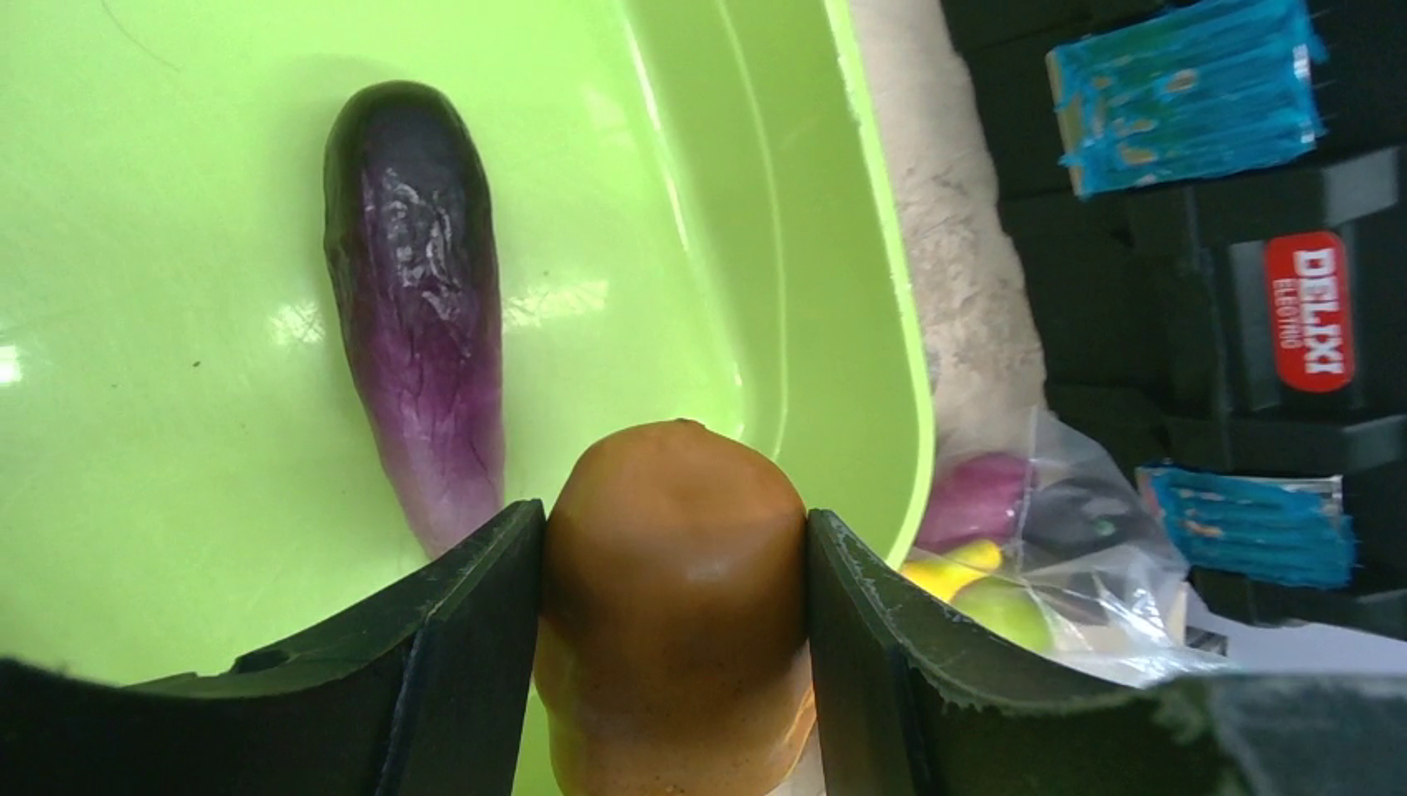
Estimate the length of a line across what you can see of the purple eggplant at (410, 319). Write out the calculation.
Real size ≈ 4.1 cm
Edges: (341, 327), (499, 309)
Size in the image = √((499 - 341)² + (327 - 309)²) = 159 px
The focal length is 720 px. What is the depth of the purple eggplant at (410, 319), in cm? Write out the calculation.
Depth = focal length × real size / size in the image = 720 × 4.1 / 159 = 18.6 cm
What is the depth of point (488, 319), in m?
0.20
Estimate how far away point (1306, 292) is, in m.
0.30
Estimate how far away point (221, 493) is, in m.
0.20
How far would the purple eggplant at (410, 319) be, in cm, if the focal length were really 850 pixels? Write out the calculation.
Depth = focal length × real size / size in the image = 850 × 4.1 / 159 = 21.9 cm
